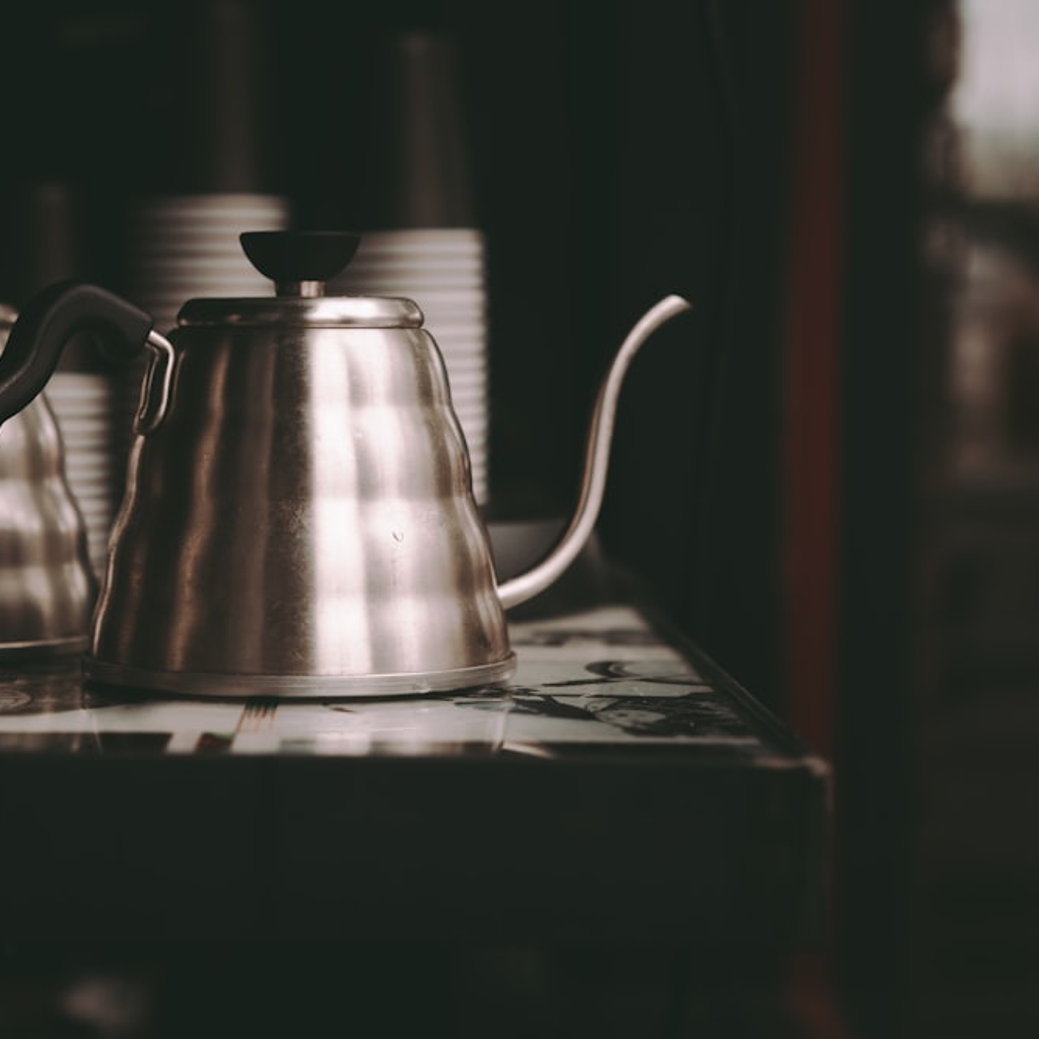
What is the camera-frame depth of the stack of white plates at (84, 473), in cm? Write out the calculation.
Edge pixels: (54, 374), (101, 572)
True size across the view ≈ 7.5 cm
Size in the image = √((101 - 54)² + (572 - 374)²) = 204 px
Focal length ≈ 3950 px
Depth = focal length · true size / size in the image = 3950 · 7.5 / 204 = 145.2 cm
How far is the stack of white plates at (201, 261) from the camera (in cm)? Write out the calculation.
Edge pixels: (137, 226), (286, 226)
True size across the view ≈ 5.6 cm
Size in the image = 286 - 137 = 149 px
Depth = focal length · true size / size in the image = 3950 · 5.6 / 149 = 148.5 cm
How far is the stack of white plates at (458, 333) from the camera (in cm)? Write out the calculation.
Edge pixels: (474, 228), (479, 504)
True size across the view ≈ 10.5 cm
Size in the image = √((479 - 474)² + (504 - 228)²) = 276 px
Depth = focal length · true size / size in the image = 3950 · 10.5 / 276 = 150.3 cm
